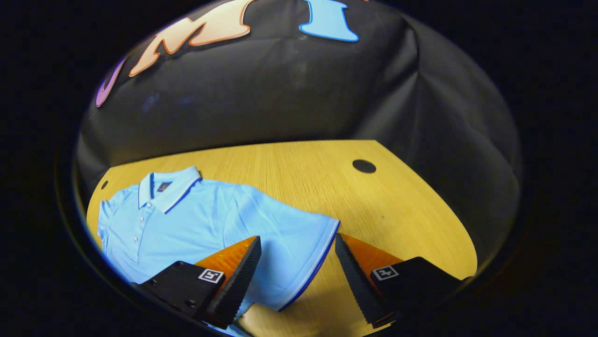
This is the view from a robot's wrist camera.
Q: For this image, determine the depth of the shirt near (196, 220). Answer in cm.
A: 16.1 cm
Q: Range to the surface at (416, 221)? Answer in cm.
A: 17.5 cm
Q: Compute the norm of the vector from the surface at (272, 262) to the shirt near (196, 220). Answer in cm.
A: 12.3 cm
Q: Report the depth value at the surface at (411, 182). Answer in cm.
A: 25.8 cm
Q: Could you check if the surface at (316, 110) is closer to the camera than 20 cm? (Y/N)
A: N
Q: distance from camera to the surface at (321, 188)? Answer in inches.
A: 9.3 in
